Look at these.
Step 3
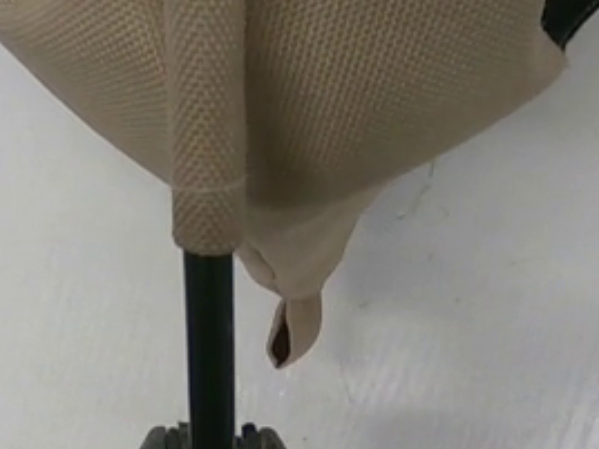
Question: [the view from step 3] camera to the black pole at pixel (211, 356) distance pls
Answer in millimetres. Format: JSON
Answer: {"answer_mm": 108}

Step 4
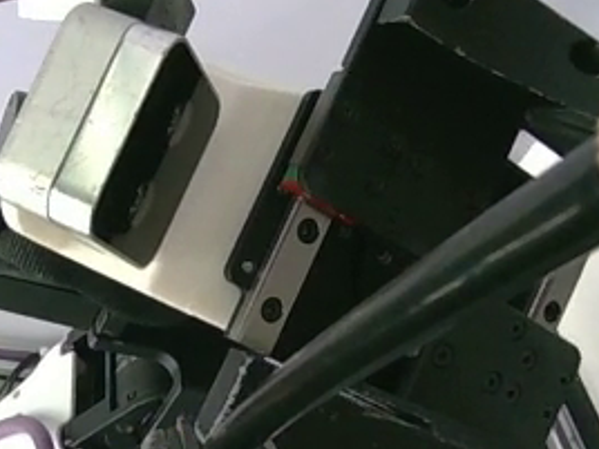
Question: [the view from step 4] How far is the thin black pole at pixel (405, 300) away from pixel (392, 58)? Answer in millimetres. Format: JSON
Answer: {"answer_mm": 127}

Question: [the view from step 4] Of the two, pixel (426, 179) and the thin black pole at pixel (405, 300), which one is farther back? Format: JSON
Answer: {"answer": "pixel (426, 179)"}

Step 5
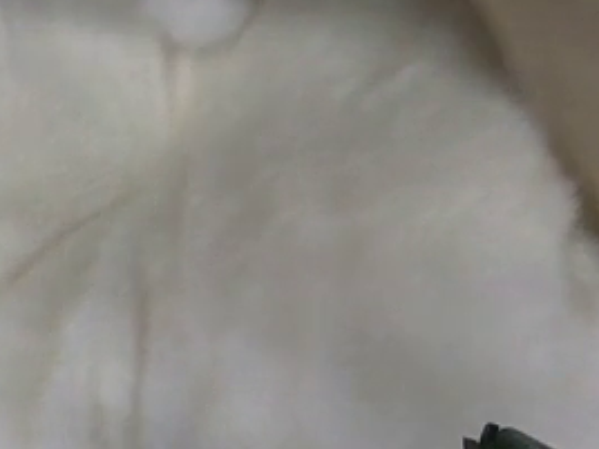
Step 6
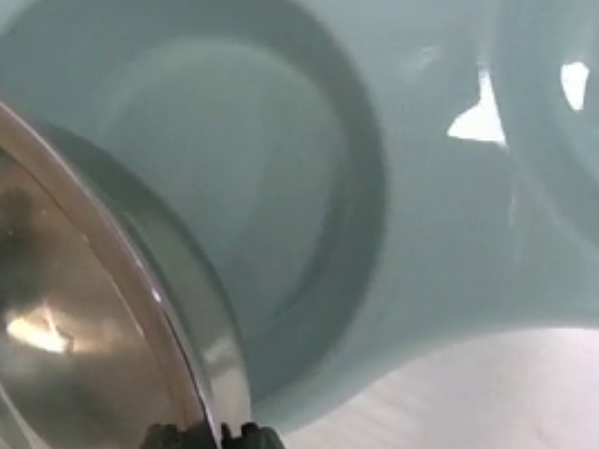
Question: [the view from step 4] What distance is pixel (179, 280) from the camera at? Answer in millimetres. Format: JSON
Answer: {"answer_mm": 203}

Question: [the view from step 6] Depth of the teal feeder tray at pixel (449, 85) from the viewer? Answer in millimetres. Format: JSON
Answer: {"answer_mm": 211}

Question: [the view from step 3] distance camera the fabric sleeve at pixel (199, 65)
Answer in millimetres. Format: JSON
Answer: {"answer_mm": 96}

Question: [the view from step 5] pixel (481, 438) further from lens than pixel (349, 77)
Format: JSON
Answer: {"answer": false}

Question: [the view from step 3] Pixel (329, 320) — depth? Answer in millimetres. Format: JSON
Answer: {"answer_mm": 296}

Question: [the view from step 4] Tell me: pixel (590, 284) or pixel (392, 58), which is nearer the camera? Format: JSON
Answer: {"answer": "pixel (392, 58)"}

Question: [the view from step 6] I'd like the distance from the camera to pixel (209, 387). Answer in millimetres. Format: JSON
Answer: {"answer_mm": 127}

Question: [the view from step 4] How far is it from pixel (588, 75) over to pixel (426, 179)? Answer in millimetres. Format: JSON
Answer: {"answer_mm": 41}

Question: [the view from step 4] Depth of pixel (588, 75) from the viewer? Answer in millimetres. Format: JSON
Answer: {"answer_mm": 203}

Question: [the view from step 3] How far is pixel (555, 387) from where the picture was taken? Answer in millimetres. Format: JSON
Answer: {"answer_mm": 276}

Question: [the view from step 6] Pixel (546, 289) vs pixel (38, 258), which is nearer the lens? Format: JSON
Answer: {"answer": "pixel (38, 258)"}

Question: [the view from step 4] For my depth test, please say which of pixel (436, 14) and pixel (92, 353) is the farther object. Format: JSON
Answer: {"answer": "pixel (92, 353)"}

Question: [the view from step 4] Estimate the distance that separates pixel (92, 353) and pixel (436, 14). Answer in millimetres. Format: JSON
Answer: {"answer_mm": 209}

